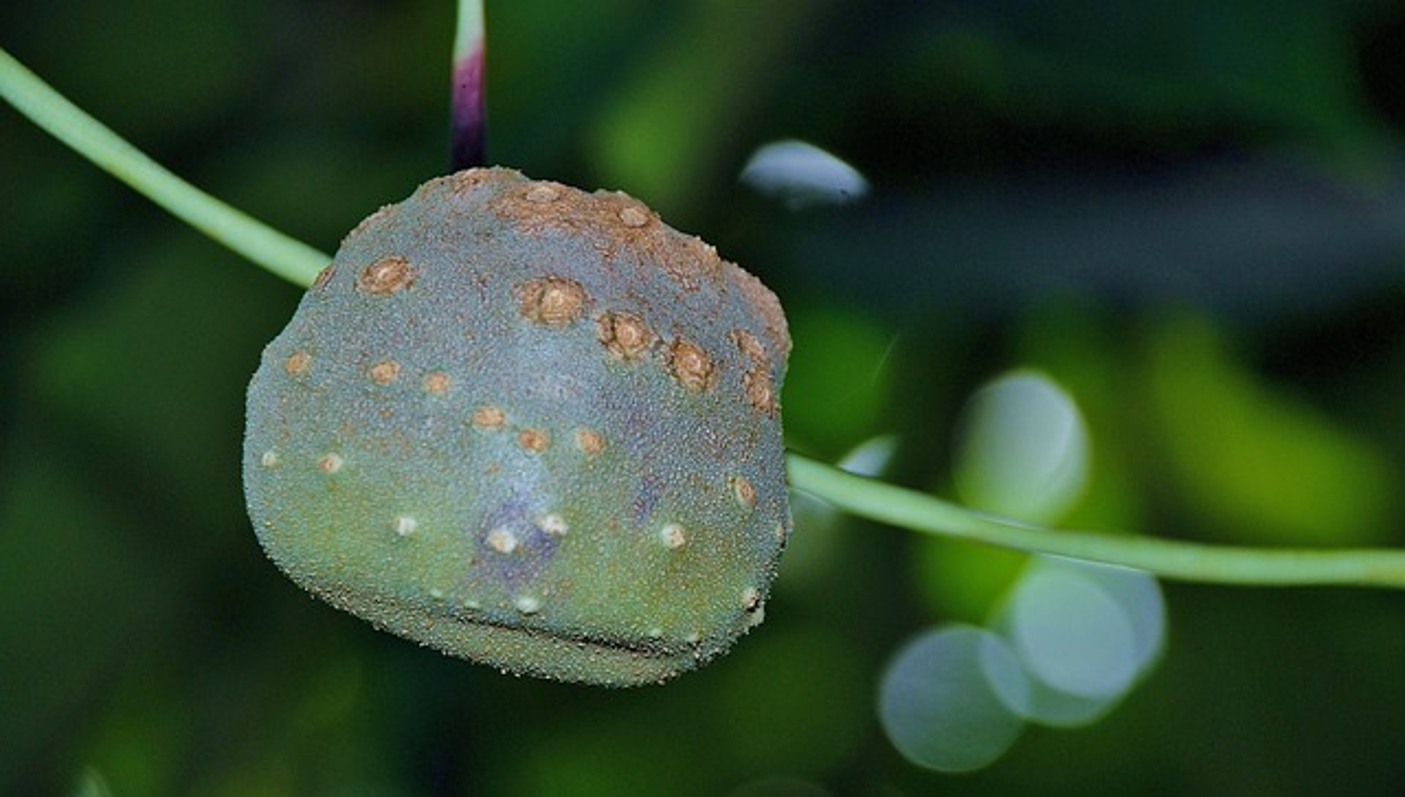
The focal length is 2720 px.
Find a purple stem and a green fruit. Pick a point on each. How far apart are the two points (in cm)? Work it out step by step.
Purple stem: pixel (468, 108), depth ≈ 26.3 cm
Green fruit: pixel (530, 433), depth ≈ 23.5 cm
Offset across the image ≈ 3.2 cm
Depth offset = 26.3 − 23.5 = 2.8 cm
Straight-line distance = √(offset across the image² + depth offset²) = √(3.2² + 2.8²) = 4.3 cm
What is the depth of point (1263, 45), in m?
0.38
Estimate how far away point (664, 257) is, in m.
0.25
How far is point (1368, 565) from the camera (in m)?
0.26
